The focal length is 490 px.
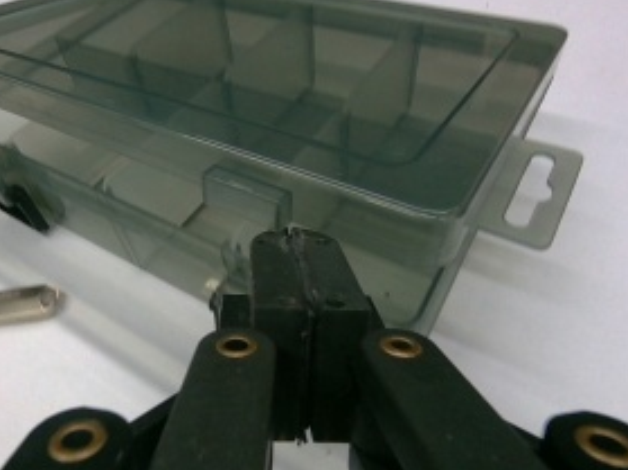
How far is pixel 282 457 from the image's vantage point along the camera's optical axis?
129mm

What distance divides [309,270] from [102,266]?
11.6 cm

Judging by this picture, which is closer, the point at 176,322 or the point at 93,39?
the point at 176,322

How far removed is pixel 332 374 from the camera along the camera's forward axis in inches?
2.98

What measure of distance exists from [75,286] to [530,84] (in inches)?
6.56

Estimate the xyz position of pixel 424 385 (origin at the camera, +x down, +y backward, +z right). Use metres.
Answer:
(0.019, -0.064, 0.014)

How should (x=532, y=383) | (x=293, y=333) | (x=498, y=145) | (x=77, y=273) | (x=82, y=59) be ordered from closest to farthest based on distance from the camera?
(x=293, y=333), (x=498, y=145), (x=532, y=383), (x=77, y=273), (x=82, y=59)

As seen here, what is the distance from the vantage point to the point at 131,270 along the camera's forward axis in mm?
170

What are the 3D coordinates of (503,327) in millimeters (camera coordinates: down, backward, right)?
(28, -155, 56)

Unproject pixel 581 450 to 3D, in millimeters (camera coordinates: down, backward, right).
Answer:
(24, -58, 29)

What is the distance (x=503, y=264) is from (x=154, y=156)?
0.120m

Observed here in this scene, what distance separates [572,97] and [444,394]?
0.680ft

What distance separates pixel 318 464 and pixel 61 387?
0.080m

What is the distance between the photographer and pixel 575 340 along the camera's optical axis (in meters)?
0.152

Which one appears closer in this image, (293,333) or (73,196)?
(293,333)

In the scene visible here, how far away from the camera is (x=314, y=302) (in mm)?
77

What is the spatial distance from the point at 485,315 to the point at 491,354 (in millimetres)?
13

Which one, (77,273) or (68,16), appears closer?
(77,273)

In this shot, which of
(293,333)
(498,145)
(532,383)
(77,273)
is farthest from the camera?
(77,273)

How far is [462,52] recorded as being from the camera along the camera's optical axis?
0.193 metres

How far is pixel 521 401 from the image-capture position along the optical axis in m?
0.140

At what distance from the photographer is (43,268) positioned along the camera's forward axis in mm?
171

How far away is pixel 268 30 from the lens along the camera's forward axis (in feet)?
0.731
